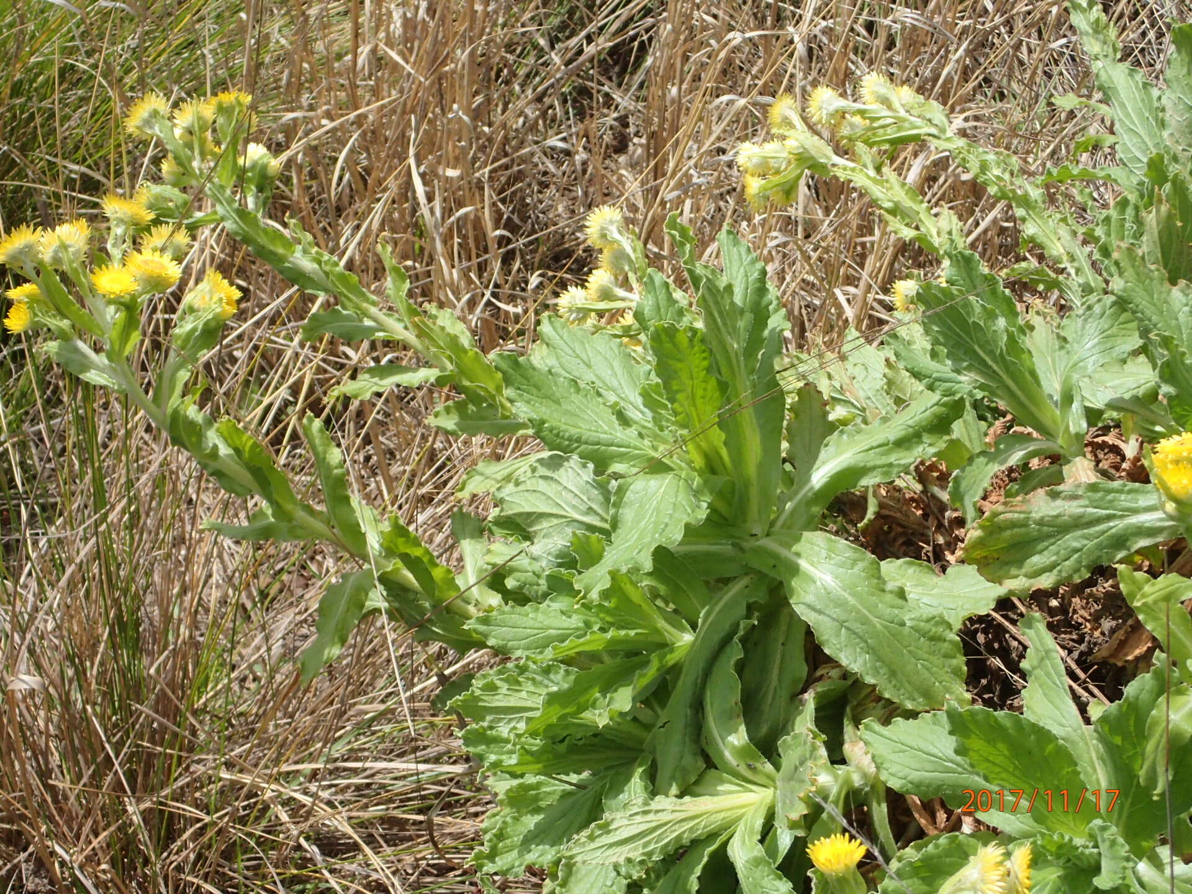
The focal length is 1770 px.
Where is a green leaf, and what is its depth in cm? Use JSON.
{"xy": [865, 618], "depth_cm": 106.9}
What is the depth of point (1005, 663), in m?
1.173
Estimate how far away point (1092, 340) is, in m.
1.133
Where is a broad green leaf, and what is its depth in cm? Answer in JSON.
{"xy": [694, 682], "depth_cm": 112.5}
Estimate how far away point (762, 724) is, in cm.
114.2
